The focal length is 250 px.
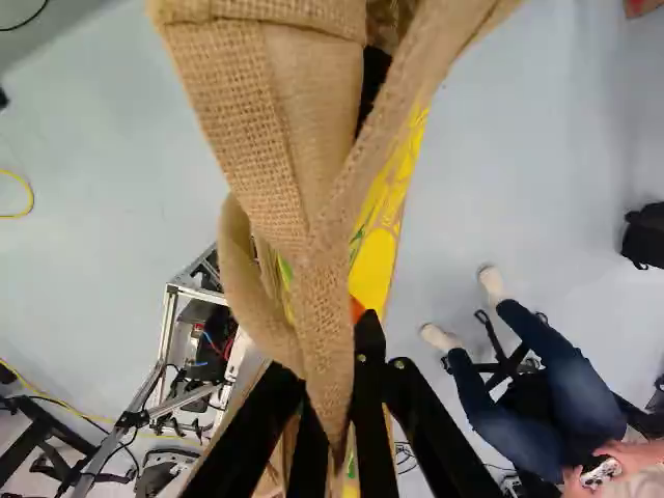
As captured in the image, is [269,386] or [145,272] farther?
[145,272]

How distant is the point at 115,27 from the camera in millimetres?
775

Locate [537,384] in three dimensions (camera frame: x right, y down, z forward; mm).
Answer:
(810, 525, 1004)

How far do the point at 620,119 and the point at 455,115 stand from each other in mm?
829

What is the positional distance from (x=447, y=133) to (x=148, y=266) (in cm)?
144.1

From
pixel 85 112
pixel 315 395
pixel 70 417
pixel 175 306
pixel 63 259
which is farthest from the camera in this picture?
pixel 70 417

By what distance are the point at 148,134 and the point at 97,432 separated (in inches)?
73.29

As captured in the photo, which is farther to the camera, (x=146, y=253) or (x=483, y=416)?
(x=146, y=253)

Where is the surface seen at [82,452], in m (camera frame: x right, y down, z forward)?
(-1.663, 1.251, 1.486)

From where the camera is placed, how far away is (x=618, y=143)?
113.3 cm

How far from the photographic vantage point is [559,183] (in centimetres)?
117.3

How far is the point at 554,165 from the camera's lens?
1.135 m

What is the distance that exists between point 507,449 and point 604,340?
4.862 ft

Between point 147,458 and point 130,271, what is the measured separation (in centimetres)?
135.1

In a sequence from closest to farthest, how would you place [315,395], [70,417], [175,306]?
[315,395] → [175,306] → [70,417]

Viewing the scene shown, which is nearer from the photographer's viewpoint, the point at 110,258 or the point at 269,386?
the point at 269,386

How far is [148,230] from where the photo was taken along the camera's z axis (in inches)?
41.68

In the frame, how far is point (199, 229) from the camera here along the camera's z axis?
3.541ft

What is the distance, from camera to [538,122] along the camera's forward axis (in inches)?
41.45

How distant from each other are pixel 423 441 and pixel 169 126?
1206mm

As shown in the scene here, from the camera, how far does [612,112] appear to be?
107.0 cm

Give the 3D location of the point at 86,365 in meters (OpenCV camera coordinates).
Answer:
(-1.385, 0.586, 1.294)

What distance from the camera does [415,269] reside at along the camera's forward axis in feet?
4.155
